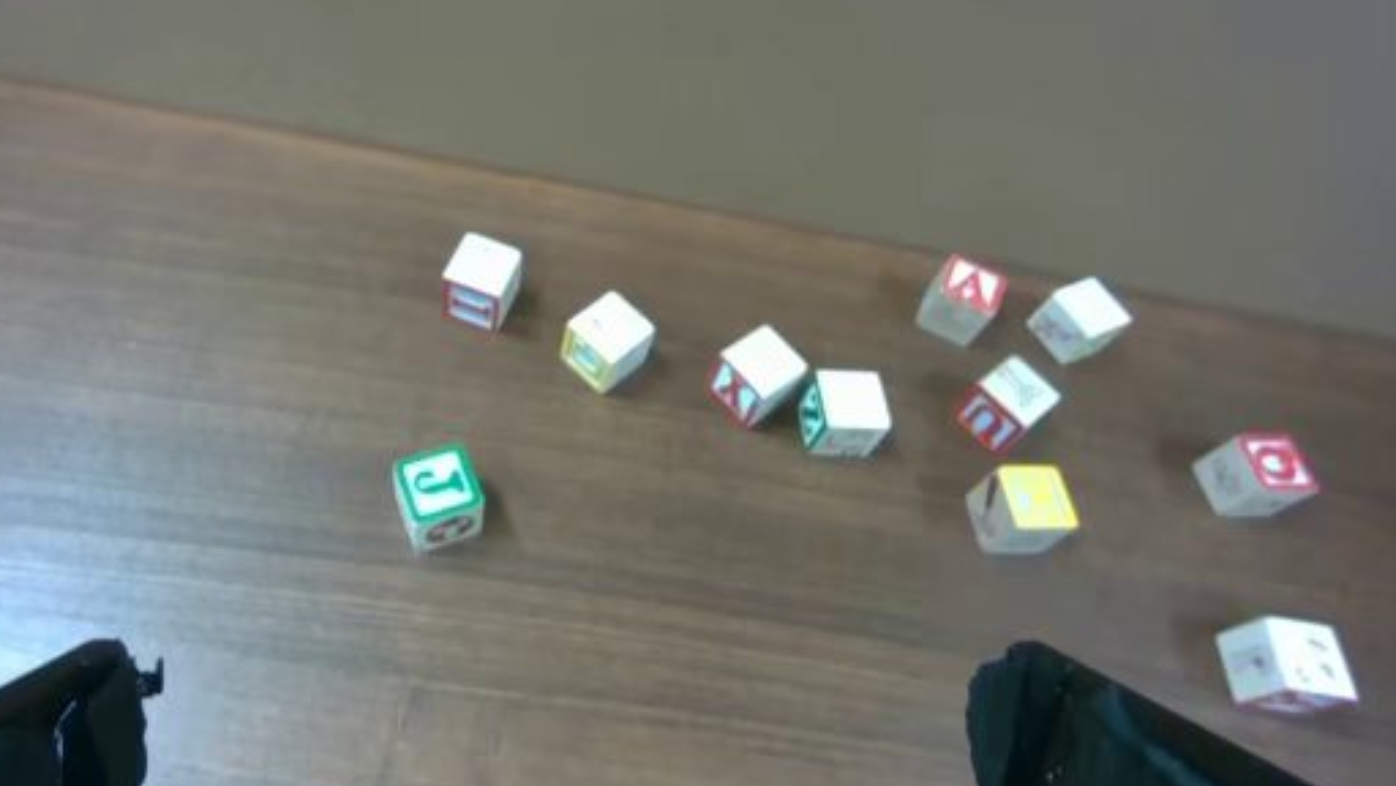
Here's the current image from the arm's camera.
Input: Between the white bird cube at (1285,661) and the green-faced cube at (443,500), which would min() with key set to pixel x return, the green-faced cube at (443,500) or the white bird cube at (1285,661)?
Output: the green-faced cube
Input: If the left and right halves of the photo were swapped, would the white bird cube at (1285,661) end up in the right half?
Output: no
